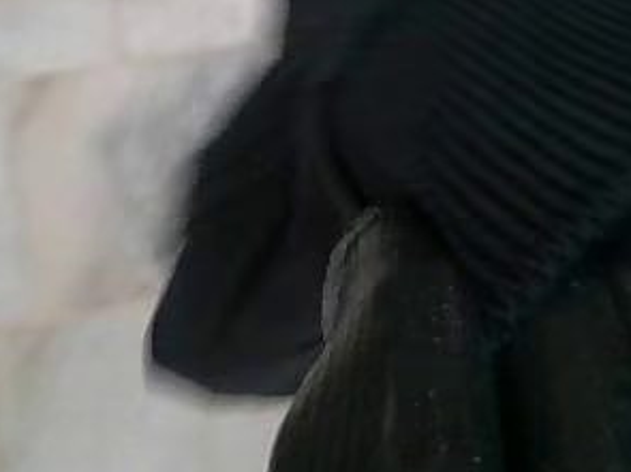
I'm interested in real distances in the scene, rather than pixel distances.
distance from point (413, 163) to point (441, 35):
1.6 cm.
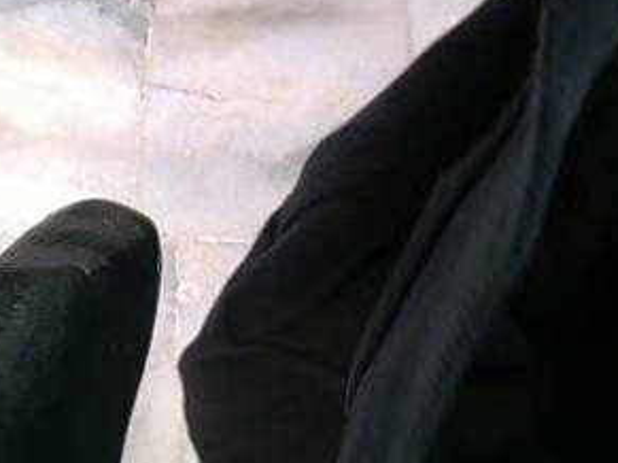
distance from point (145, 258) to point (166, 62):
91.1 cm.
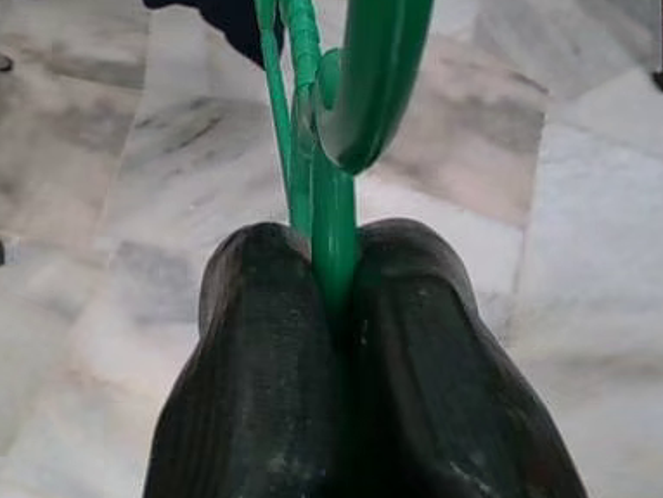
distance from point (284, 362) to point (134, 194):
101.8 cm.
